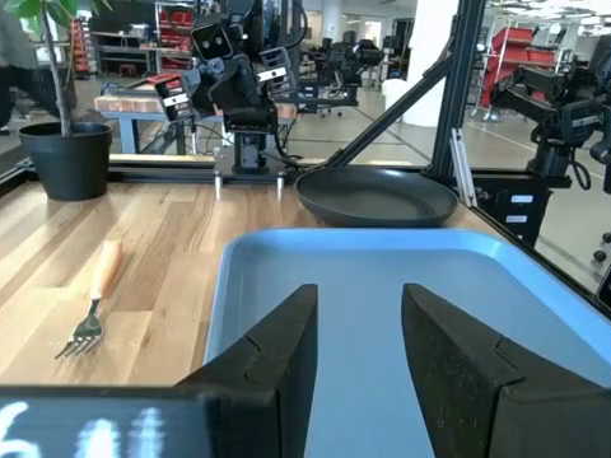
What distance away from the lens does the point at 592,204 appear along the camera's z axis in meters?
3.159

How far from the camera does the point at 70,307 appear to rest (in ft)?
1.296

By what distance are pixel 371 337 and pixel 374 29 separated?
4.649 meters

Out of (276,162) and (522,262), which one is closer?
(522,262)

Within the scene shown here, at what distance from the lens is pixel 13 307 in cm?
39.2

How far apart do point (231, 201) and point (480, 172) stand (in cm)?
49.0

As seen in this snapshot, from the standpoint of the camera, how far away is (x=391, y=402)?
0.299 meters

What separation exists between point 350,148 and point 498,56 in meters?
4.101

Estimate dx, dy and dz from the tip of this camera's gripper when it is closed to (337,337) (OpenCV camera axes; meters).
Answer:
(0.013, 0.077, 0.258)

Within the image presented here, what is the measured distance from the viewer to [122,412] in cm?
3.6

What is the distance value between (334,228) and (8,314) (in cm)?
34.5

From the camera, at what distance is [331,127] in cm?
378.9

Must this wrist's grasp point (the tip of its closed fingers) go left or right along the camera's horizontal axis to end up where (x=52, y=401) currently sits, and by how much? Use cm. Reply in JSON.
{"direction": "left", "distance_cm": 3.8}

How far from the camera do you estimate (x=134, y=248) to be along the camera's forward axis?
1.663 feet

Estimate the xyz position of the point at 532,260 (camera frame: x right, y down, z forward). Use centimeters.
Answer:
(26.7, 3.7, 46.8)

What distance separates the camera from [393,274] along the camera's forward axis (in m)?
0.472

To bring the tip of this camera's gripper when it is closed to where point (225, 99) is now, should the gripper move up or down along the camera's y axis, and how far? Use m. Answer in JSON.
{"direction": "up", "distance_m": 0.184}

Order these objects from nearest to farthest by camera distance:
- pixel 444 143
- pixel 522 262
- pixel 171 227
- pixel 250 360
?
pixel 250 360 < pixel 522 262 < pixel 171 227 < pixel 444 143

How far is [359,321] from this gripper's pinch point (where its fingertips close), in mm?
290

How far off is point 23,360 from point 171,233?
0.243m

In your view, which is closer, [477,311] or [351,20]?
[477,311]

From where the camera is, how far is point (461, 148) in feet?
2.350

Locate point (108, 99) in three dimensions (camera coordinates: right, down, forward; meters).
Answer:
(-0.754, -0.497, 1.624)

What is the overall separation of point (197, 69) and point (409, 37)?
4.466 metres

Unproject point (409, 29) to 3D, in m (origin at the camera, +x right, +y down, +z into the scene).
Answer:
(1.125, -2.152, 4.396)

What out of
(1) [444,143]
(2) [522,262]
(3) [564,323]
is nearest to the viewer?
(3) [564,323]
